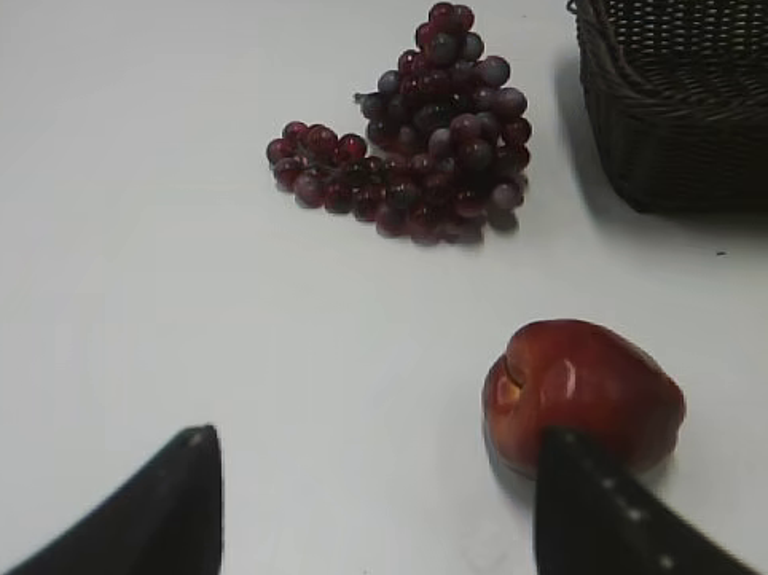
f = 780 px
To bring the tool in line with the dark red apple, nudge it right.
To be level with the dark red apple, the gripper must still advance 0.18m.
